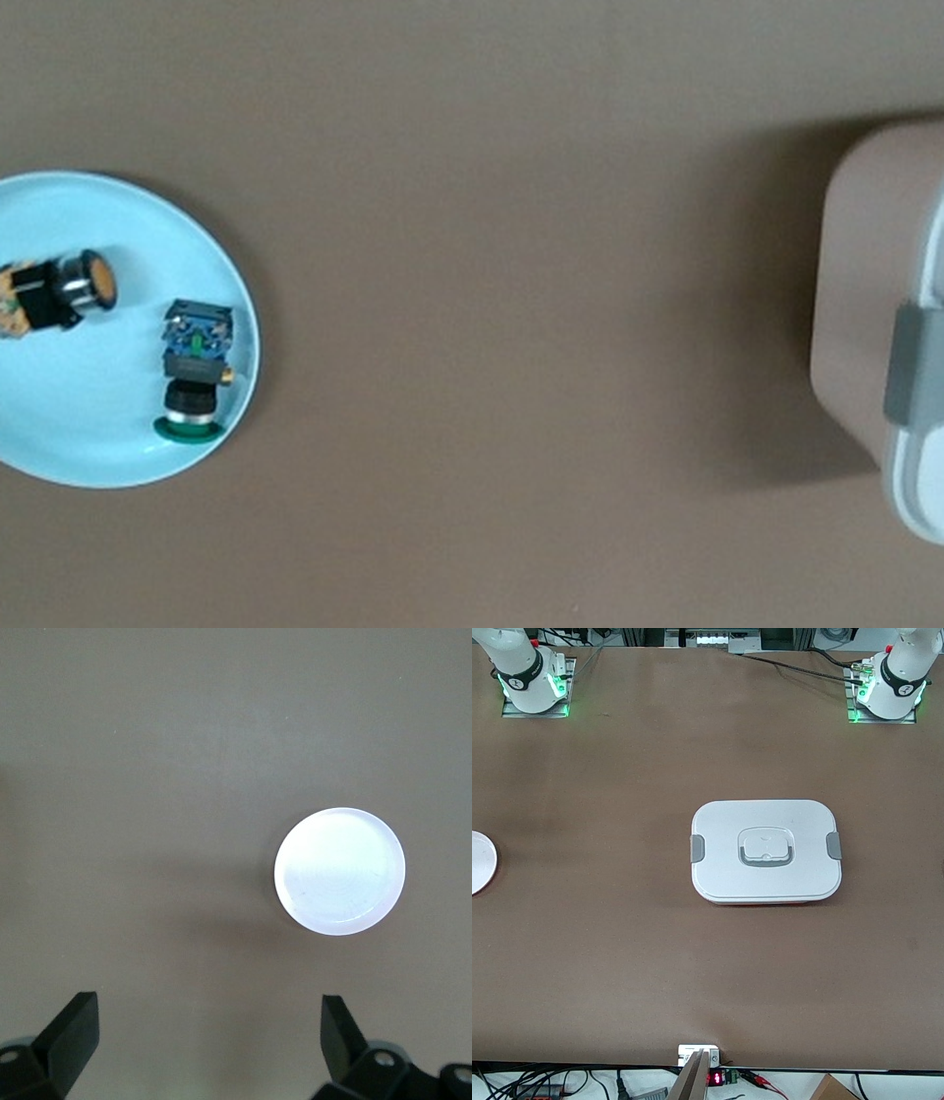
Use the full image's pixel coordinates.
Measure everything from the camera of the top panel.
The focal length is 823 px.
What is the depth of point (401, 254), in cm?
48.2
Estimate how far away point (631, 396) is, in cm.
54.7
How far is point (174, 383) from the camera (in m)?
0.47
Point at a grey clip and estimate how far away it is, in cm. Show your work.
Location: (934, 366)
Edge pixels: (920, 433), (939, 307)
Size in the image = √((939 - 920)² + (433 - 307)²) = 127 px
Actual size ≈ 6.4 cm
Depth = focal length × actual size / size in the image = 823 × 6.4 / 127 = 41.5 cm
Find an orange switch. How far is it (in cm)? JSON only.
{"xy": [43, 296], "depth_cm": 43.4}
